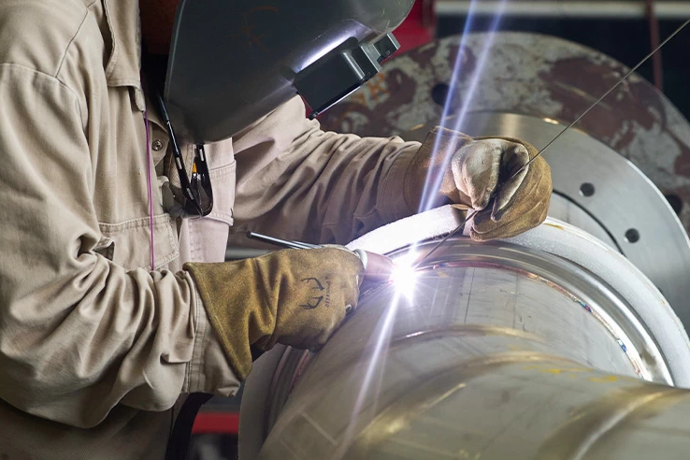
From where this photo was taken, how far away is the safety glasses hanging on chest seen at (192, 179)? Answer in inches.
61.0 in
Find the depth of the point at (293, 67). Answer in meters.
1.487 m
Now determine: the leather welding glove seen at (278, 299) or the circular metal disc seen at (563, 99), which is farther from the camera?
the circular metal disc
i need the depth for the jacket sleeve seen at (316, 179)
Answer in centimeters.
180.6 cm
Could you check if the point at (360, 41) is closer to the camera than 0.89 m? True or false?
false
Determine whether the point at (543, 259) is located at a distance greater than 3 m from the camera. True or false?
false
